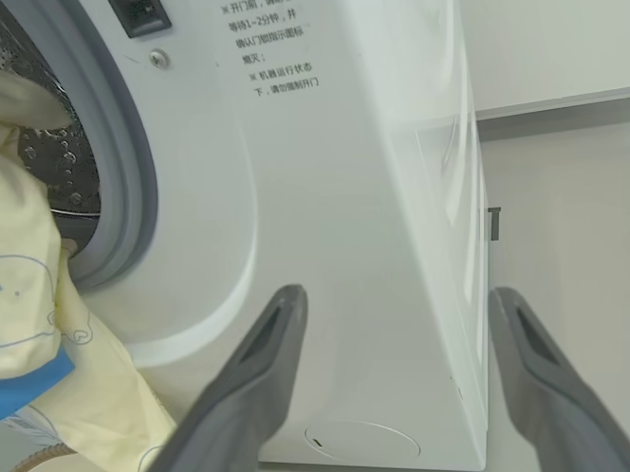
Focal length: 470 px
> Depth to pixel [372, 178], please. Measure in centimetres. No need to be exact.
21 cm
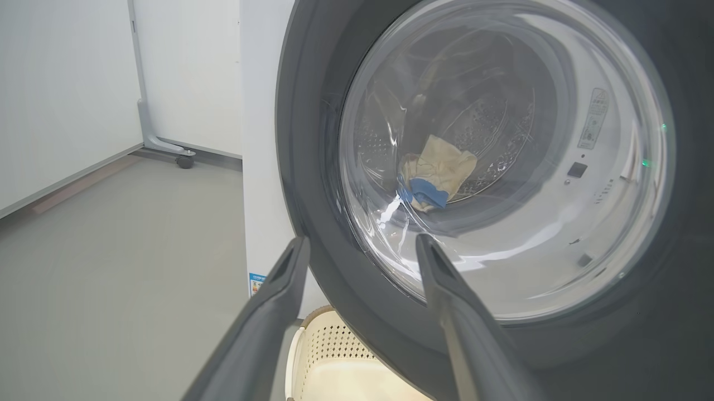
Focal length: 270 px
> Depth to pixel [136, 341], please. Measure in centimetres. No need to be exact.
42 cm
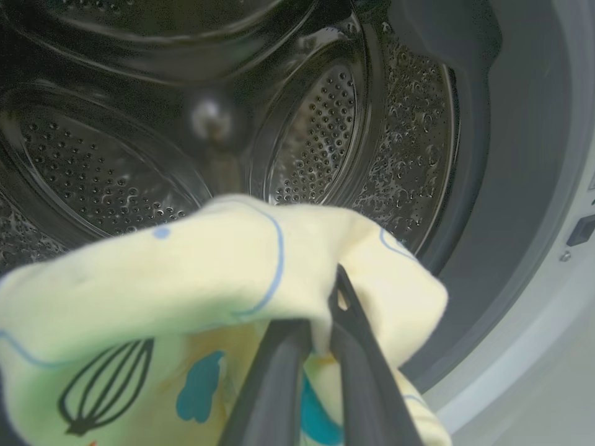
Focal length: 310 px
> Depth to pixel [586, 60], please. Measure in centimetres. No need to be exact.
10 cm
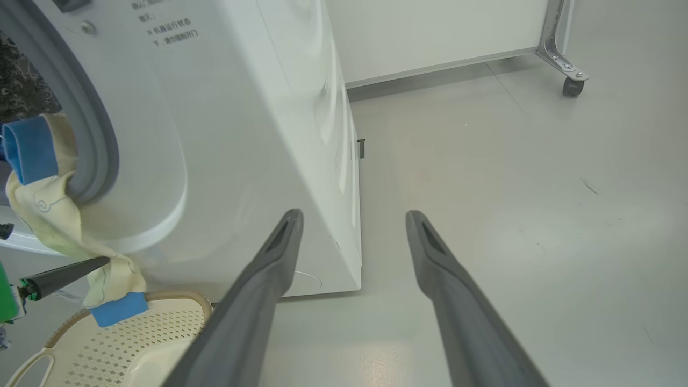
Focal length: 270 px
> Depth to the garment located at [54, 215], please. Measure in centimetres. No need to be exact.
24 cm
